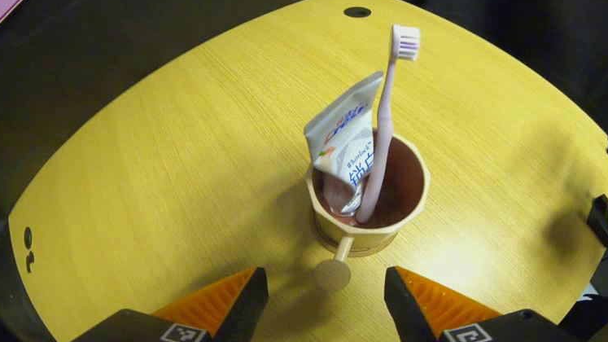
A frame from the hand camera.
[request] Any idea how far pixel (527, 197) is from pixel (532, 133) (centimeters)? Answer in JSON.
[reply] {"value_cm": 12.2}
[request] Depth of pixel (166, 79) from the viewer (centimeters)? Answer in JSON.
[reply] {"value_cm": 40.1}
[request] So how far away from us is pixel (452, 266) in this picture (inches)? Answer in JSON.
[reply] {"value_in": 8.2}
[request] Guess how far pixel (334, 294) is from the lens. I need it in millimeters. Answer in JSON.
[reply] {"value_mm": 218}
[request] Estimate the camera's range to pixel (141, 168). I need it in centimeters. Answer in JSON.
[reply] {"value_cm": 32.4}
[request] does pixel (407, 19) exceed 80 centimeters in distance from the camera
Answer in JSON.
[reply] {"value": false}
